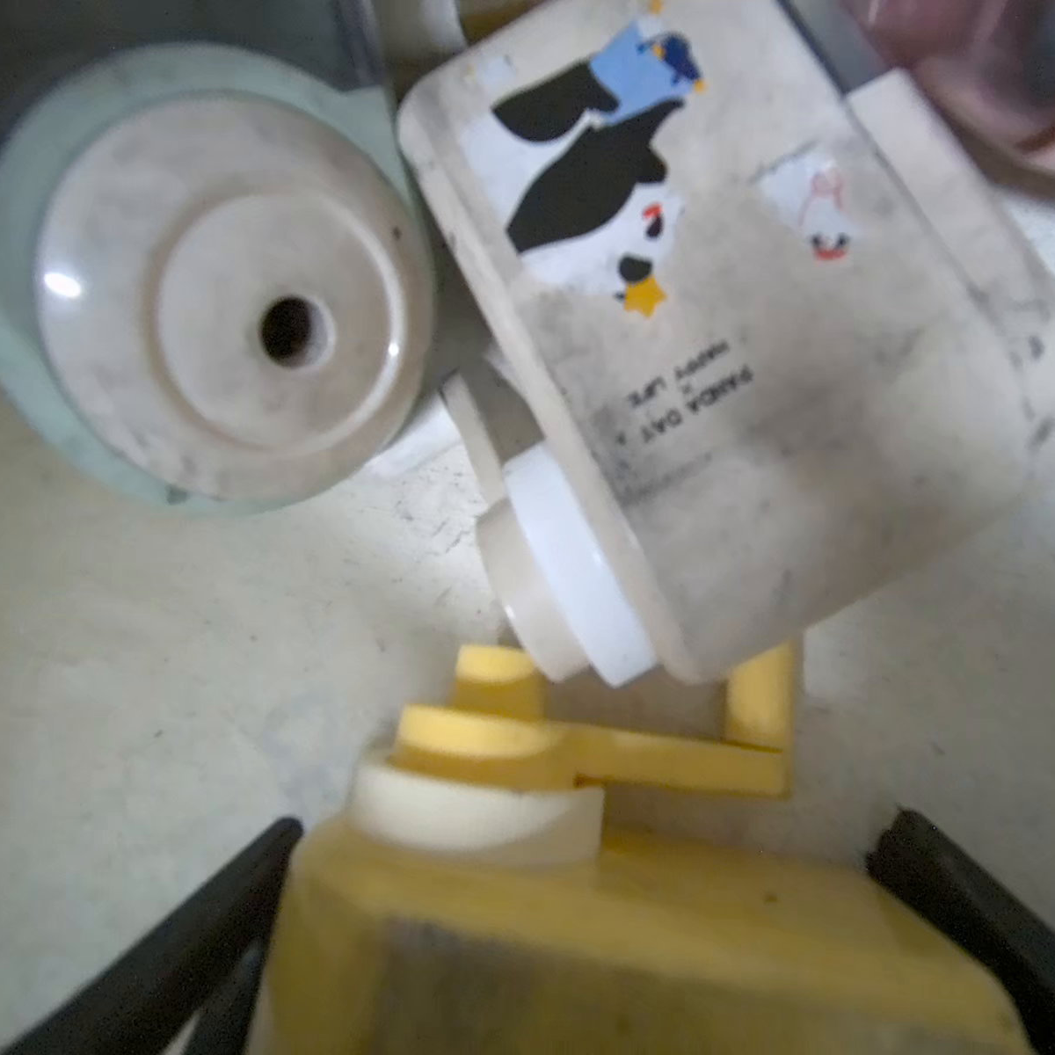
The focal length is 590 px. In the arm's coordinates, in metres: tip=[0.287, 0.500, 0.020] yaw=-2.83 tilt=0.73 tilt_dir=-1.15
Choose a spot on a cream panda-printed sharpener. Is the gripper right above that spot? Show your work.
Cream panda-printed sharpener: at (745, 366)
Spot straight below the gripper: (613, 856)
Error right in the image ≈ 0.018 m
Error up in the image ≈ 0.059 m
Image right, in the arm's axes = (cos(yaw), sin(yaw)) = (cos(-2.83), sin(-2.83)) = (-0.952, -0.307)
Image up, in the arm's axes = (-sin(yaw), cos(yaw)) = (0.307, -0.952)
Move = error right × image right + error up × image up = 0.018 × (-0.952, -0.307) + 0.059 × (0.307, -0.952) = (0.001, -0.062) m
Target = tip + move = (0.287, 0.500) + (0.001, -0.062) = (0.288, 0.438) m
Distance to move = √(0.001² + (-0.062)²) = 0.062 m
Lined up (within 0.02 m)? 0.062 ≥ 0.02, so no
